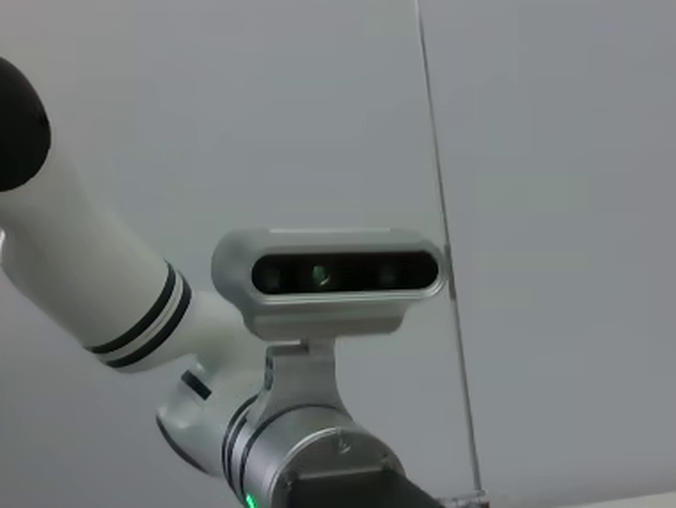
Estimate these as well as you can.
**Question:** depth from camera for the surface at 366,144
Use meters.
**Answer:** 0.862 m

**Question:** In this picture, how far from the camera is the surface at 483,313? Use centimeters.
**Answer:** 87.2 cm

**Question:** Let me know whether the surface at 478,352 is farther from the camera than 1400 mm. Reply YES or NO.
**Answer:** NO

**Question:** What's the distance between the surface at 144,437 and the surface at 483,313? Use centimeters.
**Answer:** 29.3 cm

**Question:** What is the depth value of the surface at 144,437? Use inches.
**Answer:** 34.7 in

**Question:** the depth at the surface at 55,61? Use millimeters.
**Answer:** 855 mm

